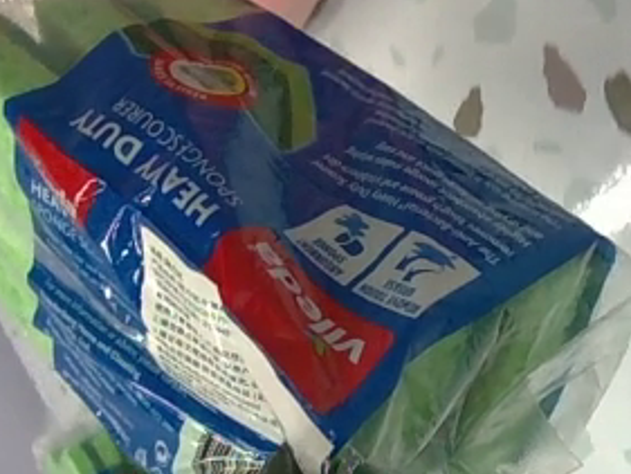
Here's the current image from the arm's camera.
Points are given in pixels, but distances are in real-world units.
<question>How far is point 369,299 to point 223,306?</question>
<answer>Straight-line distance, point 369,299 to point 223,306: 2 centimetres.</answer>
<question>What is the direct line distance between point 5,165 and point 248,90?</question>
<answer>Point 248,90 lies at a distance from point 5,165 of about 5 centimetres.</answer>
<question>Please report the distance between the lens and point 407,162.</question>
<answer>From the lens, point 407,162 is about 15 centimetres away.</answer>
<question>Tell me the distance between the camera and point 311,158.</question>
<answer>The camera depth at point 311,158 is 15 centimetres.</answer>
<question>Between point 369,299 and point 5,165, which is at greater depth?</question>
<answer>Measured from the camera, the farther of point 369,299 and point 5,165 is point 5,165.</answer>
